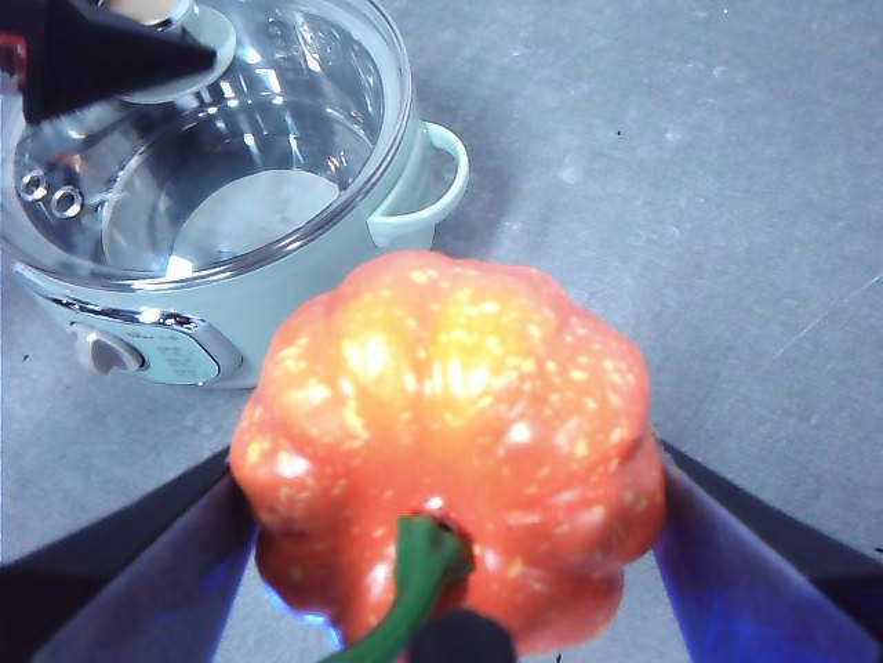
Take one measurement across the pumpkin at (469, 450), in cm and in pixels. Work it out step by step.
Real span ≈ 6.7 cm
Endpoints: (233, 436), (661, 463)
Span in pixels = √((661 - 233)² + (463 - 436)²) = 429 px
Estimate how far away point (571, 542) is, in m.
0.087
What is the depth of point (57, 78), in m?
0.280
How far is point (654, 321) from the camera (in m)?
0.420
